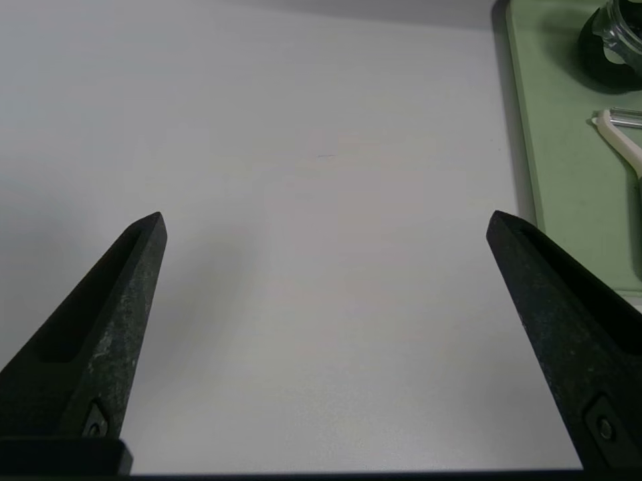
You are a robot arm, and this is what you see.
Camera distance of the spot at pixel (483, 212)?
The depth is 12.3 inches.
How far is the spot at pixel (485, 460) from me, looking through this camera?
Looks like 10.3 inches.
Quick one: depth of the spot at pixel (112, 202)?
The depth is 10.8 inches.
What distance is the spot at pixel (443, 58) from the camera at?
Roughly 13.8 inches.
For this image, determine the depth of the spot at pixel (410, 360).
I'd estimate 10.8 inches.
